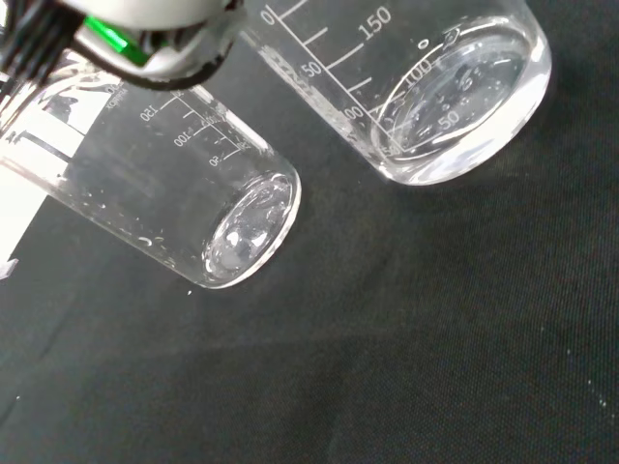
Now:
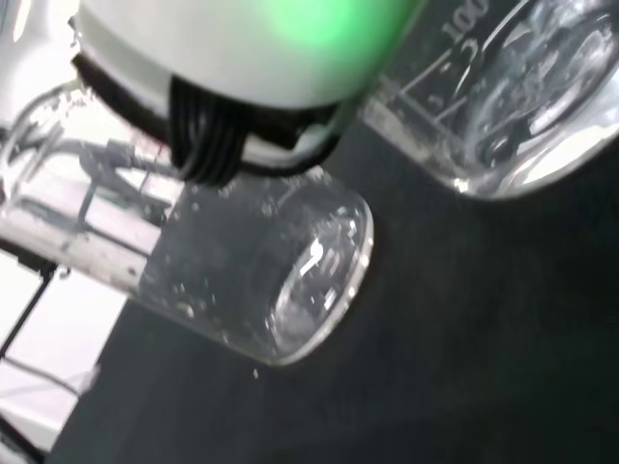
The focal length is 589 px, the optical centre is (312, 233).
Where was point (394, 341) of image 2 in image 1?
[305, 286]
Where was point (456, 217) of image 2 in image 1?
[364, 202]
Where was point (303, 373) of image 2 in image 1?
[231, 298]
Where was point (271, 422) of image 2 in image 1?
[201, 331]
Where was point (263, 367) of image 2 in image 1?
[197, 288]
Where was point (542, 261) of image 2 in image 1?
[413, 249]
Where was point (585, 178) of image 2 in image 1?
[450, 198]
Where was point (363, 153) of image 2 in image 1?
[298, 122]
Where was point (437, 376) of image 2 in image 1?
[333, 315]
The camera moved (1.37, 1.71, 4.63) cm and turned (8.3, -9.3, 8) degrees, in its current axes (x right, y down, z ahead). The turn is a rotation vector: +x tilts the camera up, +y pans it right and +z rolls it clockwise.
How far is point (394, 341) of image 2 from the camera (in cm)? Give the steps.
In image 1: (305, 286)
Lens distortion: small
With the camera's turn undone = (305, 286) rotated by (-8.3, 9.3, -8) degrees = (416, 369)
Disparity in y = 369 - 341 = 28 px
Pixels from centre = 369 - 233 = 136 px
Depth = (focal length · move down - pixels from centre · move ahead) / disparity = (589 · 1.71 - 136 · 4.63) / 28 = (1007.19 - 629.68) / 28 = 377.51 / 28 = 13.5 cm
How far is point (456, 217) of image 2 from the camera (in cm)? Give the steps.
In image 1: (364, 202)
Lens distortion: small
With the camera's turn undone = (364, 202) rotated by (-8.3, 9.3, -8) degrees = (464, 274)
Disparity in y = 274 - 217 = 57 px
Pixels from centre = 274 - 233 = 41 px
Depth = (focal length · move down - pixels from centre · move ahead) / disparity = (589 · 1.71 - 41 · 4.63) / 57 = (1007.19 - 189.83) / 57 = 817.36 / 57 = 14.3 cm
